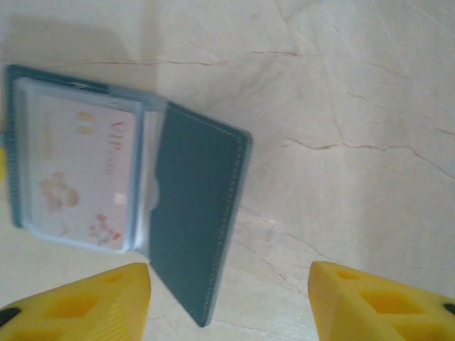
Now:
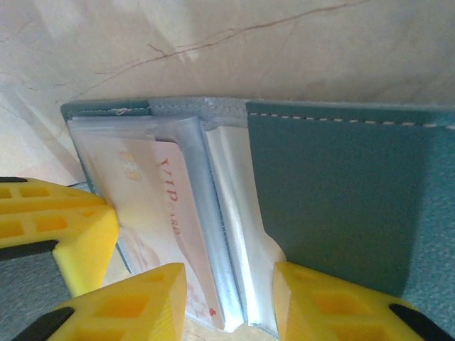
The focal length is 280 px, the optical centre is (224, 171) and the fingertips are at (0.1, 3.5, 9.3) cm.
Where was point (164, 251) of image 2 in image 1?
[88, 187]
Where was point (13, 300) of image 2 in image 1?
out of view
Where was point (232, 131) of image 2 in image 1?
[157, 115]
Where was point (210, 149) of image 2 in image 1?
[144, 123]
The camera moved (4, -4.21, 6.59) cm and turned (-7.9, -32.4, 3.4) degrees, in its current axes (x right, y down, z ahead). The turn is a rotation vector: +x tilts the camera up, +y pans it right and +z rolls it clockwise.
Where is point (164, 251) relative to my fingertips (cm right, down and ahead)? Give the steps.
Same point in image 1: (88, 187)
Lens distortion: small
Without the rotation = (88, 187) rotated by (7.9, 32.4, -3.4) degrees = (256, 150)
Disparity in y = 150 - 251 = -101 px
Pixels from centre = 150 - 171 = -21 px
Depth = (focal length * move down - pixels from centre * move ahead) / disparity = (280 * (-4.21) - (-21) * 6.59) / (-101) = (-1178.8 - (-138.39)) / (-101) = -1040.41 / (-101) = 10.3 cm
Right of the camera = (x - centre x) * depth / focal length = (164 - 224) * 10.3 / 280 = -2.2 cm
Down from the camera = (y - centre y) * depth / focal length = (251 - 171) * 10.3 / 280 = 2.9 cm
From the fingertips = (right, down, depth) - fingertips = (-2.2, 2.9, 10.3) - (0.1, 3.5, 9.3) = (-2.3, -0.6, 1.0) cm
Would closing now pinch that exact spot? maybe
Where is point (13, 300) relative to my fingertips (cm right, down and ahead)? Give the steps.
Same point in image 1: out of view, so can't triangulate
Depth by eye: about 8.2 cm
Right of the camera = (x - centre x) * depth / focal length = (13 - 224) * 8.2 / 280 = -6.2 cm
Down from the camera = (y - centre y) * depth / focal length = (300 - 171) * 8.2 / 280 = 3.8 cm
From the fingertips = (right, down, depth) - fingertips = (-6.2, 3.8, 8.2) - (0.1, 3.5, 9.3) = (-6.3, 0.3, -1.1) cm
Would closing now pinch that exact spot? no
